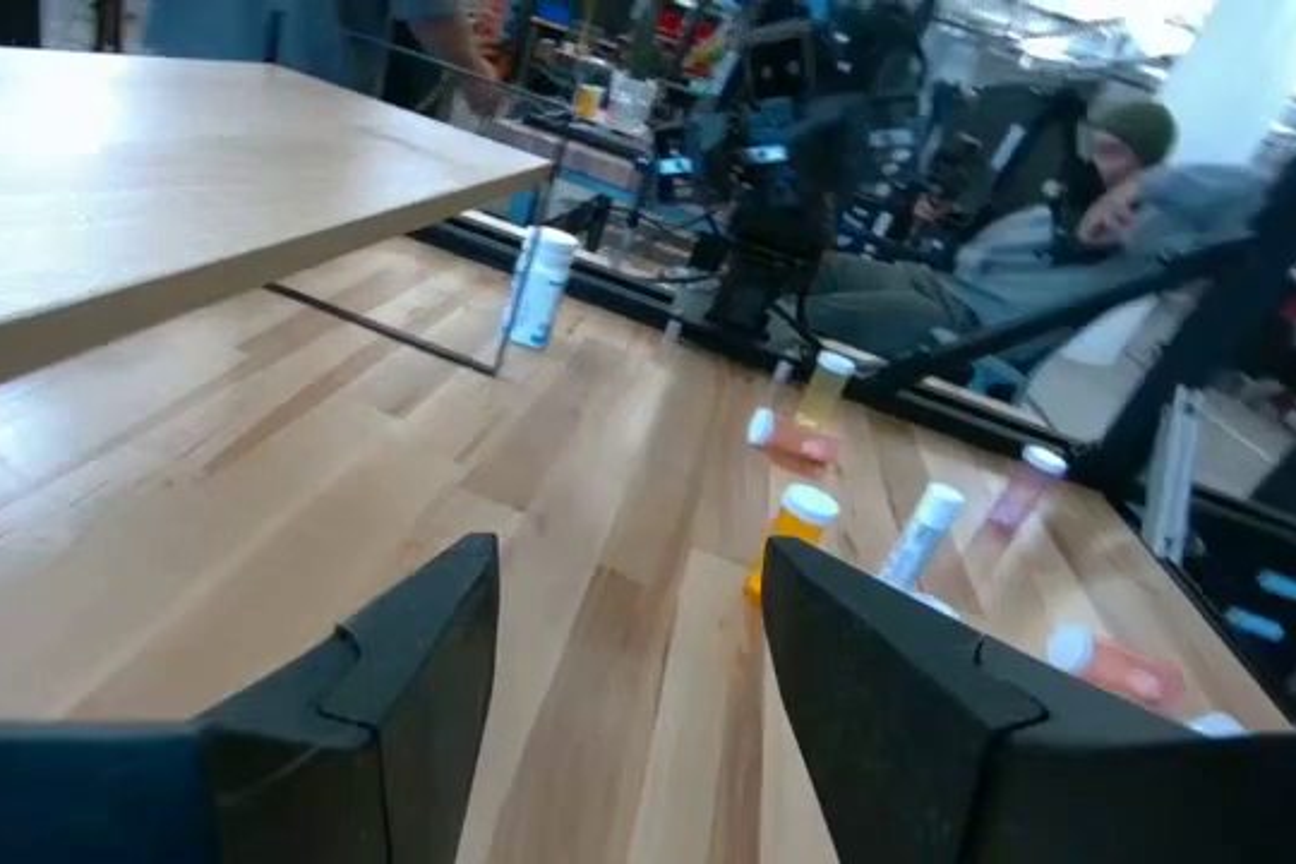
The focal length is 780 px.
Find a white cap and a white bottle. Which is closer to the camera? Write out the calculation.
White cap: pixel (812, 505), depth ≈ 37.1 cm
White bottle: pixel (546, 262), depth ≈ 57.9 cm
Compare the depths: 37.1 < 57.9
Closer: white cap
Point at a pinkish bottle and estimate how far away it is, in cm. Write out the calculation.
Position in the image: (1040, 469)
Endpoints: (1006, 529), (1049, 452)
Span in pixels = √((1049 - 1006)² + (529 - 452)²) = 88 px
Physical span ≈ 6.4 cm
Distance = focal length × physical span / span in pixels = 780 × 6.4 / 88 = 56.7 cm
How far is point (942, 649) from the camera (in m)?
0.072
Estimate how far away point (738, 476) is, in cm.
51.5
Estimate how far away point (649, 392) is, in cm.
59.5
